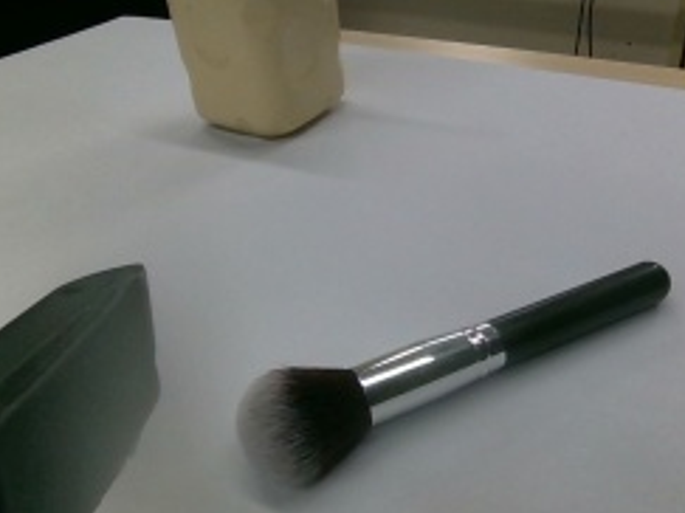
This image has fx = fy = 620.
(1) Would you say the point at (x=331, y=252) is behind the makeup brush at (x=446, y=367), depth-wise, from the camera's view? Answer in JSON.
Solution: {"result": true}
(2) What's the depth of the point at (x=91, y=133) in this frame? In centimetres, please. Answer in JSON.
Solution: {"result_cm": 42.2}
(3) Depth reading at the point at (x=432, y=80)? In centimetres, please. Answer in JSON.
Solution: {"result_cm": 44.1}
